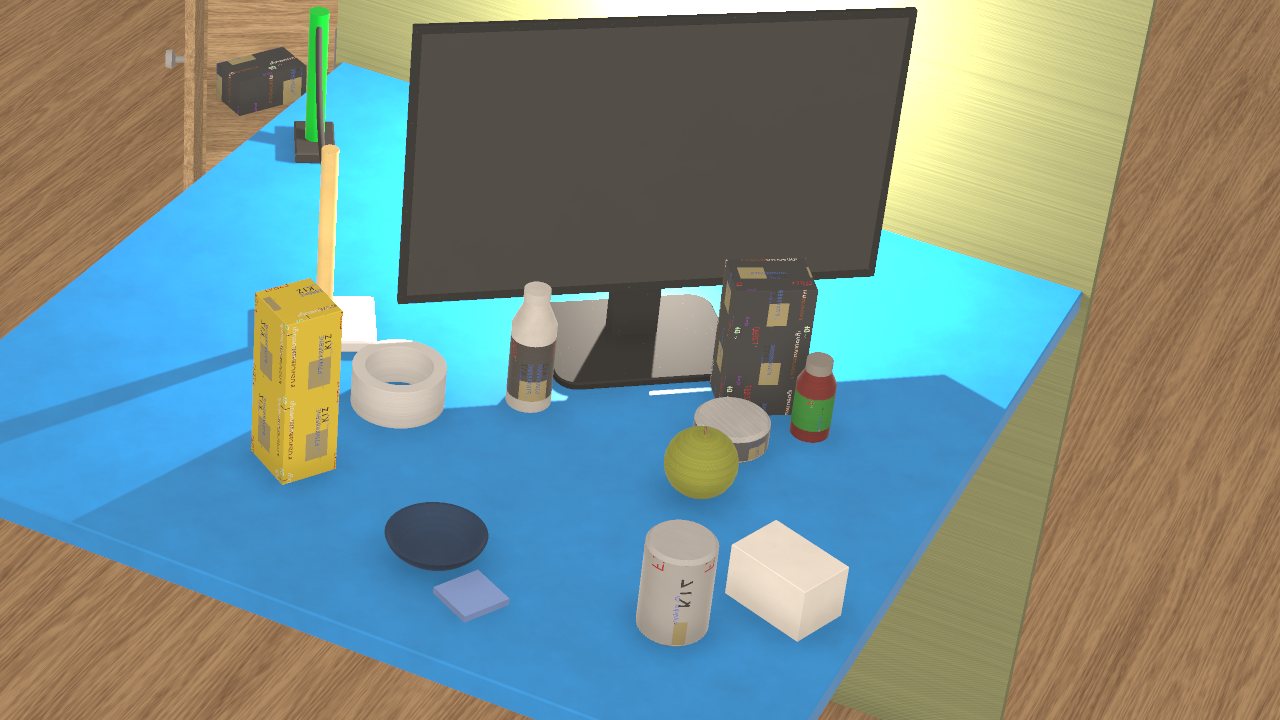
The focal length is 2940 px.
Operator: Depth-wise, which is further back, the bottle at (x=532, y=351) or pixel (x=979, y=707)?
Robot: Pixel (x=979, y=707).
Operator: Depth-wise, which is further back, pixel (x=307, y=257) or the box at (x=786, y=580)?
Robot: Pixel (x=307, y=257).
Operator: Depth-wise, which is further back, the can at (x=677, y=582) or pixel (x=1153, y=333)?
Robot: Pixel (x=1153, y=333).
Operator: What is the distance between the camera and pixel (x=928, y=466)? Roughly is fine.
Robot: 3.3 meters.
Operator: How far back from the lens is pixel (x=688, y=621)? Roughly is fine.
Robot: 2.9 meters.
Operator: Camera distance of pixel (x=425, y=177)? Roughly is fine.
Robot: 3.2 meters.
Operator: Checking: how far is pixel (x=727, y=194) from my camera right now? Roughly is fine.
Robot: 3.3 meters.
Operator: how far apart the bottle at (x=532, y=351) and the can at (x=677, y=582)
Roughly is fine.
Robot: 0.4 meters.
